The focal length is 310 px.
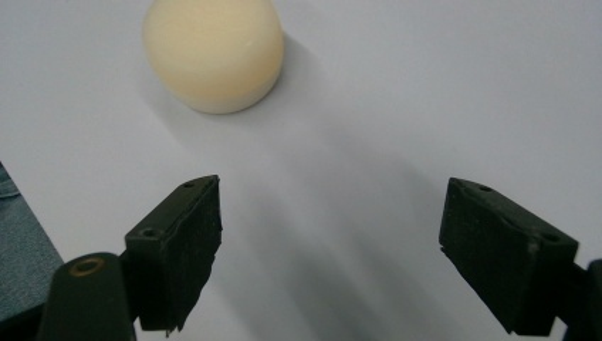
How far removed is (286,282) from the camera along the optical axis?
0.135m

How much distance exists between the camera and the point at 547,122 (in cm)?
15.8

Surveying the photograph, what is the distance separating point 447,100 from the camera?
0.164 metres

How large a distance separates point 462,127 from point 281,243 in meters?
0.109

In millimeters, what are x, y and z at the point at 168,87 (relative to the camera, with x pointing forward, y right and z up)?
(144, -62, 39)

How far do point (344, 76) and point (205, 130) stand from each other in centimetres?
8.1

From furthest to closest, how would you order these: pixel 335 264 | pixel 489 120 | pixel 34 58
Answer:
pixel 34 58 > pixel 489 120 > pixel 335 264

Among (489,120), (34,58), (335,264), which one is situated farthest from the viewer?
(34,58)

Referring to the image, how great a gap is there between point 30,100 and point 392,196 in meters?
0.202

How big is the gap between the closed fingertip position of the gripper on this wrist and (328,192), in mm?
36

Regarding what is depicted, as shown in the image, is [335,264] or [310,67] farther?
[310,67]

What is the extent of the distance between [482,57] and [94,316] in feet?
0.661

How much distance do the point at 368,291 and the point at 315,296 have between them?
0.89 inches

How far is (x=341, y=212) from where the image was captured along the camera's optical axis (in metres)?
0.144

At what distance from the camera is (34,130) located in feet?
0.538

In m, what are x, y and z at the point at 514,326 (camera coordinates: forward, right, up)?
(0.067, 0.047, -0.034)

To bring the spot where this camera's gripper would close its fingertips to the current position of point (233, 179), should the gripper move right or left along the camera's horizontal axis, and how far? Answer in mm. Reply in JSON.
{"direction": "left", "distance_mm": 42}

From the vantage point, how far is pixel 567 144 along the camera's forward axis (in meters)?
0.155

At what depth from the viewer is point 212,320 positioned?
13.0 cm

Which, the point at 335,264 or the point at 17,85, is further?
the point at 17,85

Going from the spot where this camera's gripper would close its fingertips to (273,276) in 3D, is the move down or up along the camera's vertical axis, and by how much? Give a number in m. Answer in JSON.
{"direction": "down", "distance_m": 0.040}

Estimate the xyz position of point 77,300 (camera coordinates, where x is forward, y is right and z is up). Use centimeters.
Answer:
(5.3, -3.9, -2.3)

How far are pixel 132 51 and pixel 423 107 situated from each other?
6.67 inches

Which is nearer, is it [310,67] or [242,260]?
[242,260]

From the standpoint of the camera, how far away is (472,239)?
81mm

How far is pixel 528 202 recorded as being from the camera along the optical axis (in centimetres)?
14.6

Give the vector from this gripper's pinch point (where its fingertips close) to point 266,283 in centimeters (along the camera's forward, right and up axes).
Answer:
(2.2, -2.4, -4.3)
